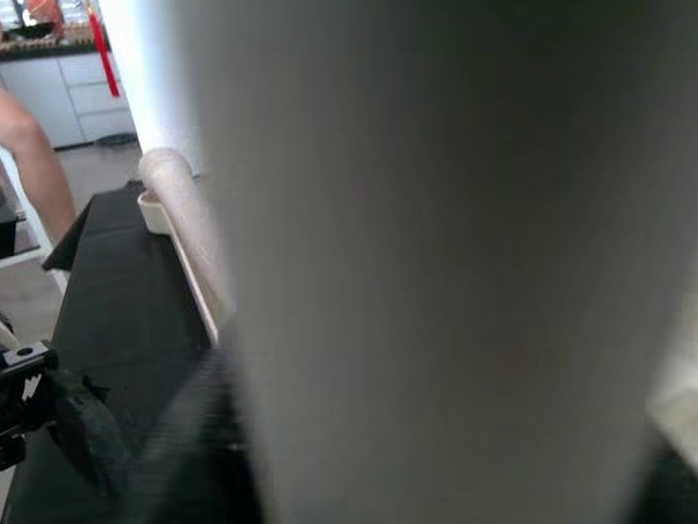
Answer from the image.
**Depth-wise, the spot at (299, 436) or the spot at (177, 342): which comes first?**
The spot at (299, 436)

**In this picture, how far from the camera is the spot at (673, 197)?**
Roughly 44 millimetres

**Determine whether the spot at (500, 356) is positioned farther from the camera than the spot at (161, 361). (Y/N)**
N

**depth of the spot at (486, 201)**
Roughly 45 millimetres

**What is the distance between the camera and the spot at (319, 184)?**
Roughly 48 millimetres

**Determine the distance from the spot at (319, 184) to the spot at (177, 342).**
Roughly 339 millimetres

